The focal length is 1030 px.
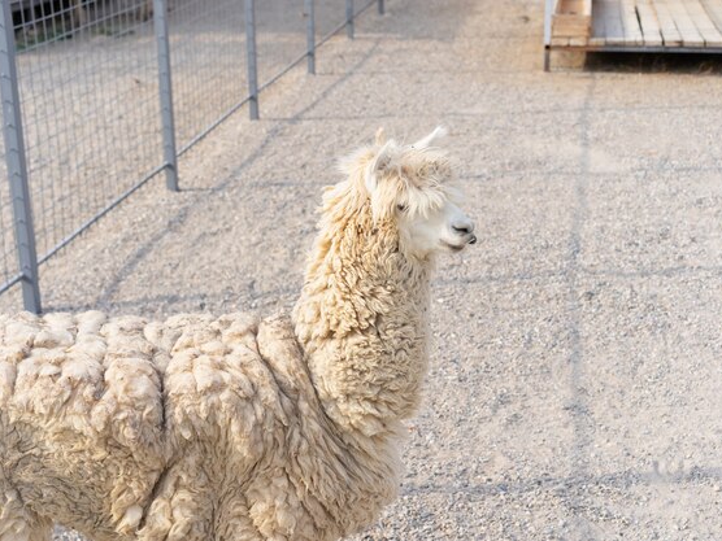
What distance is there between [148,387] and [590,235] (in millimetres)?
4556

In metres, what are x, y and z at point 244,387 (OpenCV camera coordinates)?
(-0.32, 0.32, 2.83)

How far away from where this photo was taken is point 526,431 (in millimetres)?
4636

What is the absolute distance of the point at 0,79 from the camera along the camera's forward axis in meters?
5.28

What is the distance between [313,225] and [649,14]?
6.56m

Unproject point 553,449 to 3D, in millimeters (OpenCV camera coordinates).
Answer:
(838, 779, 4491)

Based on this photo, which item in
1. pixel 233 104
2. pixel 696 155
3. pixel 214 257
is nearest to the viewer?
pixel 214 257

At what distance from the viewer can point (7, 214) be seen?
7.20m

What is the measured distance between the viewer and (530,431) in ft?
15.2

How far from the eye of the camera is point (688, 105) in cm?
970

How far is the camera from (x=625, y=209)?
7.20 meters

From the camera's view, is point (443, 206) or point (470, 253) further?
point (470, 253)

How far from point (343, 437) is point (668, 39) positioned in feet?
28.2

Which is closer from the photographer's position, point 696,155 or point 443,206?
point 443,206

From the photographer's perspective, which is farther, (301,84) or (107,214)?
(301,84)

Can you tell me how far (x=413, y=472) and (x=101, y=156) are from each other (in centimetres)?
511

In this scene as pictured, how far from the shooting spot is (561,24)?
10.7 m

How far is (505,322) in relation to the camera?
5.63 metres

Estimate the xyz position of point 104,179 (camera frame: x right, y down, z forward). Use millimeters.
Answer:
(-1986, -704, 7989)

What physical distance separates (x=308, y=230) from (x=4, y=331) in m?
4.12

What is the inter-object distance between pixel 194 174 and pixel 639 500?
16.3 feet

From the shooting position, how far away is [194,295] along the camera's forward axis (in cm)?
593

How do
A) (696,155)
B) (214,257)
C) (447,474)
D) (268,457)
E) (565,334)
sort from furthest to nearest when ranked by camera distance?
(696,155) → (214,257) → (565,334) → (447,474) → (268,457)
